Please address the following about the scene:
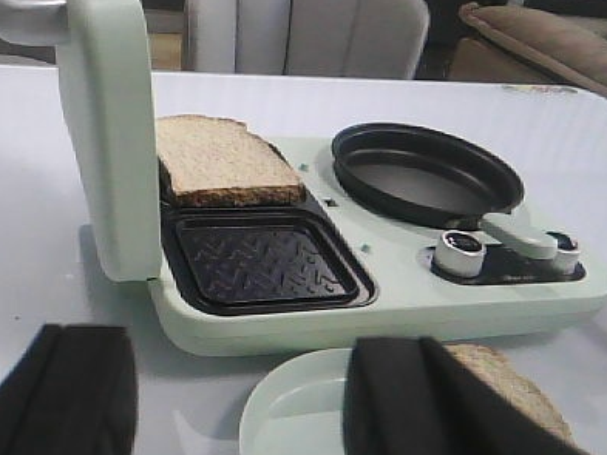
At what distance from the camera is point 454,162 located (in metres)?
0.72

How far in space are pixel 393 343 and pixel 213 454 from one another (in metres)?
0.35

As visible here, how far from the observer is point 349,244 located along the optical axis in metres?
0.55

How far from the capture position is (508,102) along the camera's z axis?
3.612 ft

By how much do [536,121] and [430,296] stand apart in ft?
2.01

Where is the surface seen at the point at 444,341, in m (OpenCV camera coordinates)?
(0.097, 0.079, 0.541)

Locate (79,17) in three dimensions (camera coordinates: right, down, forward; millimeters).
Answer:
(-104, -97, 343)

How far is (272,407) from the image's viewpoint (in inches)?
18.23

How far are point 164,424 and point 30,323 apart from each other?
125mm

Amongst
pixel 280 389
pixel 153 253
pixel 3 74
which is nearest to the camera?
pixel 153 253

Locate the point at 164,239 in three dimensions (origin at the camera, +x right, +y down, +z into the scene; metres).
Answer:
(-0.095, 0.008, 0.511)

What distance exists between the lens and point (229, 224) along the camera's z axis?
1.799 feet

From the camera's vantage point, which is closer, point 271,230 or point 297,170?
point 271,230

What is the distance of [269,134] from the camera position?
840 millimetres

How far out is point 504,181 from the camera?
675 millimetres

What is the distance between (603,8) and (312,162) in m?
1.85

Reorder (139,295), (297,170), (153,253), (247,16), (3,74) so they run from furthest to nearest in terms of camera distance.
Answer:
(247,16) → (3,74) → (297,170) → (139,295) → (153,253)

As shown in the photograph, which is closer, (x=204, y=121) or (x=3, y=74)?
(x=204, y=121)

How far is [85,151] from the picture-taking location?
0.40 metres

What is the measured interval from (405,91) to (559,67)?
851 mm

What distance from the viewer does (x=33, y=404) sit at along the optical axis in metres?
0.09

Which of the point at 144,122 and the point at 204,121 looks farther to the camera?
the point at 204,121

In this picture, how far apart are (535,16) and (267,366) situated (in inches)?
64.86
